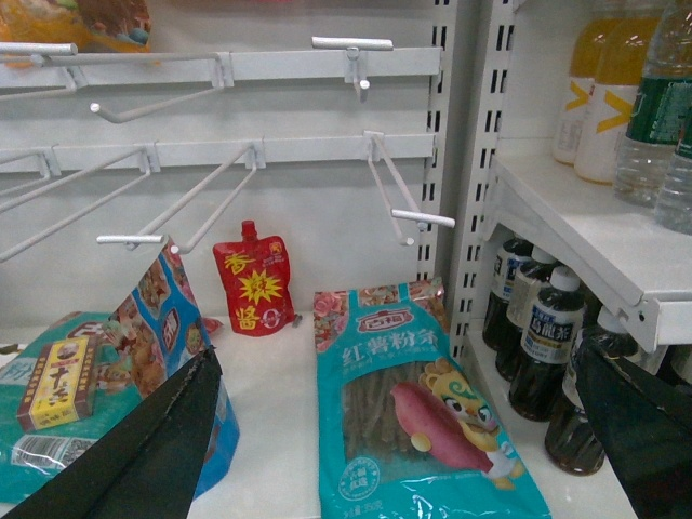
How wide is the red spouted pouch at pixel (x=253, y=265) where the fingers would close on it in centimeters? 9.2 cm.
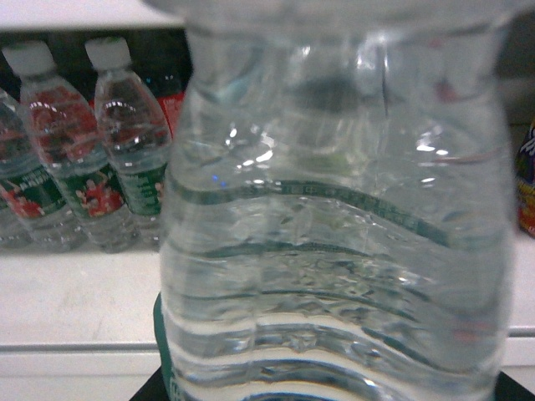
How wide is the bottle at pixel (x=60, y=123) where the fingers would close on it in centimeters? 5.6 cm.
